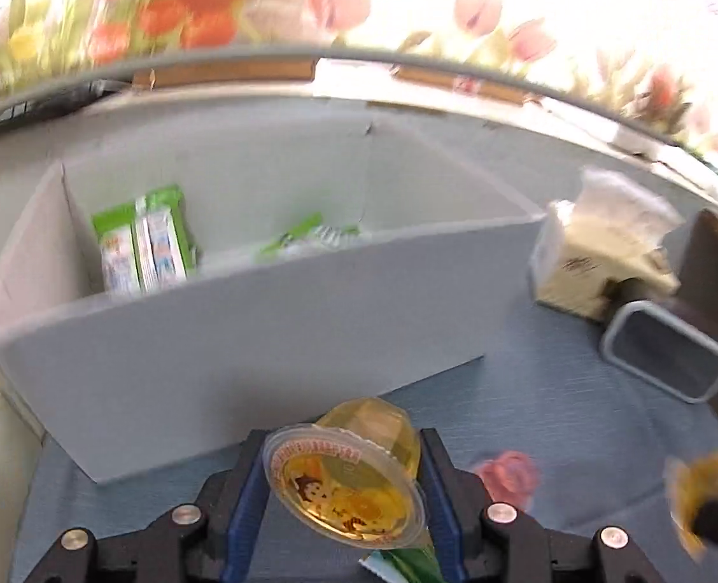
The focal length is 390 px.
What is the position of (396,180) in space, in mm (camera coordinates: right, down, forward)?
(34, -101, 344)

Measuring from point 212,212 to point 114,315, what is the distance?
221mm

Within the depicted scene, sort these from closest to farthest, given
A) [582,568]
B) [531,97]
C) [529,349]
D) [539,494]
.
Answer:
1. [582,568]
2. [539,494]
3. [529,349]
4. [531,97]

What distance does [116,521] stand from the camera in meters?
0.155

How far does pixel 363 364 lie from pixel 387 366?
0.021 metres

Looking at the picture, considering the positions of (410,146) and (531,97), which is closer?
(410,146)

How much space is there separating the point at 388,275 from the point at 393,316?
1.14 inches

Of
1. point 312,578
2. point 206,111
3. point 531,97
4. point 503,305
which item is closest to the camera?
point 312,578

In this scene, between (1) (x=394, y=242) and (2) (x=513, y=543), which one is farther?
(1) (x=394, y=242)

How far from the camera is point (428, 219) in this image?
0.315m

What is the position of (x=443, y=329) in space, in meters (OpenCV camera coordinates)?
(0.051, 0.022, 0.233)

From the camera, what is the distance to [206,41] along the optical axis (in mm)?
304

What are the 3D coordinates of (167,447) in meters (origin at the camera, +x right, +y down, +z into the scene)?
(-0.102, 0.081, 0.178)

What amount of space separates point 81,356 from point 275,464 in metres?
0.092

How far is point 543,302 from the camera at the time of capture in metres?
0.349

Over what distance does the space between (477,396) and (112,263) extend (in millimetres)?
277

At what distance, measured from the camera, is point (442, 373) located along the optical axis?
0.886ft

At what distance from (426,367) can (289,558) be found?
14.7cm

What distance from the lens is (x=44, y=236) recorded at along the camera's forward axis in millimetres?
186

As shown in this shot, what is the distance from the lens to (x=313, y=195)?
36.3cm

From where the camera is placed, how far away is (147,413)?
15.7 centimetres

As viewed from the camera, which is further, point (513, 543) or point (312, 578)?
point (312, 578)

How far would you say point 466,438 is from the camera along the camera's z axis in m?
0.229
